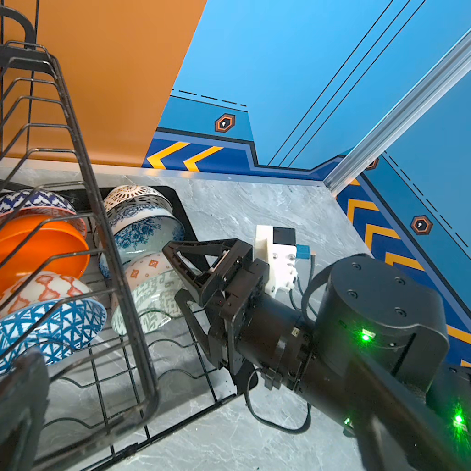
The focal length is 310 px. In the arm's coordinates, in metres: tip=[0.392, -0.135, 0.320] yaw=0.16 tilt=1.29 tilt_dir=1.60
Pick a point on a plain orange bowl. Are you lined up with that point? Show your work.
Plain orange bowl: at (30, 253)
Spot straight below the gripper: below the picture
Gap right in the picture ≈ -0.083 m
Gap up in the picture ≈ 0.148 m
Picture right, in the arm's axes = (cos(yaw), sin(yaw)) = (cos(0.16), sin(0.16)) = (0.987, 0.159)
Picture up, in the arm's axes = (-sin(yaw), cos(yaw)) = (-0.159, 0.987)
Move = gap right × picture right + gap up × picture up = -0.083 × (0.987, 0.159) + 0.148 × (-0.159, 0.987) = (-0.105, 0.133) m
New position = tip + move = (0.392, -0.135) + (-0.105, 0.133) = (0.287, -0.002) m
Distance to move = √((-0.105)² + 0.133²) = 0.169 m
Lined up (within 0.02 m)? 0.169 ≥ 0.02, so no
